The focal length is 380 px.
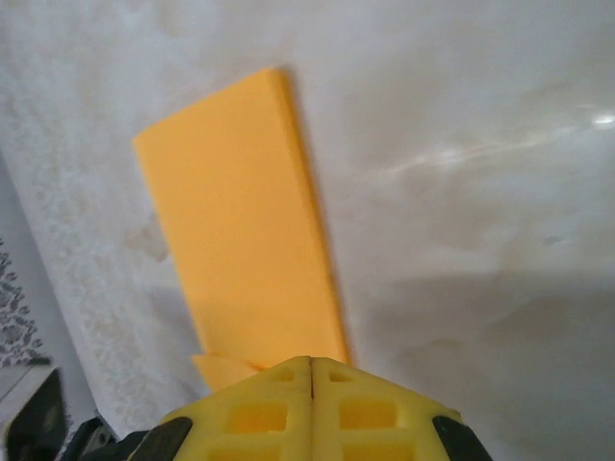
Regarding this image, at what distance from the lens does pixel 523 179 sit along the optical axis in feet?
0.211

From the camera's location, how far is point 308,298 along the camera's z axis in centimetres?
11.6

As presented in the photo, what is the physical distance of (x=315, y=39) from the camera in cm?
8.7

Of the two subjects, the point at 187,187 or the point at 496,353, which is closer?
the point at 496,353

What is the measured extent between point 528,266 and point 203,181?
0.112 m

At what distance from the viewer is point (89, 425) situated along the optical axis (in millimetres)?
215

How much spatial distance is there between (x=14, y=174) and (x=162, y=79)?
51.2 centimetres

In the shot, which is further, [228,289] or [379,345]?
[228,289]

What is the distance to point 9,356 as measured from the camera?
1.948 feet

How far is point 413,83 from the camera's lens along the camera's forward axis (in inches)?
2.89

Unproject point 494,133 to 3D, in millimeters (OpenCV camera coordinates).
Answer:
(33, -18, 65)

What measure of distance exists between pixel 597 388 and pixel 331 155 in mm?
71

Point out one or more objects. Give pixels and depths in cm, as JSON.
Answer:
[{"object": "strip", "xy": [240, 221], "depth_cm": 13.1}]

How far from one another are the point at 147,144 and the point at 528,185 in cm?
15.6

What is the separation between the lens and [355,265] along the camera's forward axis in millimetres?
99

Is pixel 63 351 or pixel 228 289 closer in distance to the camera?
pixel 228 289

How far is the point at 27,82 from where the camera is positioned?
0.307 m

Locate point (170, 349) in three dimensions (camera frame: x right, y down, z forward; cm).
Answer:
(-8.6, 7.2, 23.6)
